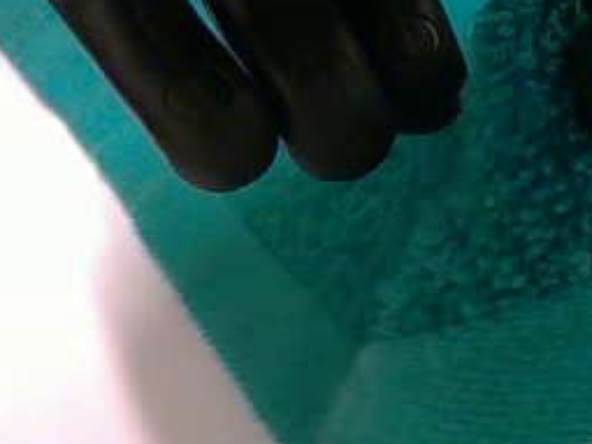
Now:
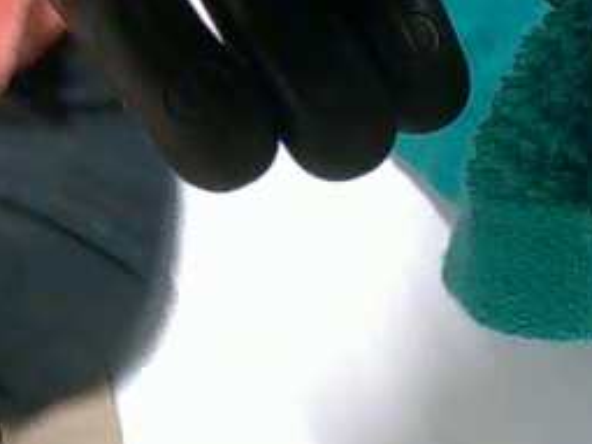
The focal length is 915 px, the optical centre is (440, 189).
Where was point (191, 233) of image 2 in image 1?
out of view
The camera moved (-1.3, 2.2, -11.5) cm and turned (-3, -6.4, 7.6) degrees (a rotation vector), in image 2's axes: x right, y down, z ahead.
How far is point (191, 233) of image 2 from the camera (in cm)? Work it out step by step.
In image 1: out of view, so can't triangulate
Depth by eye ≈ 31.6 cm
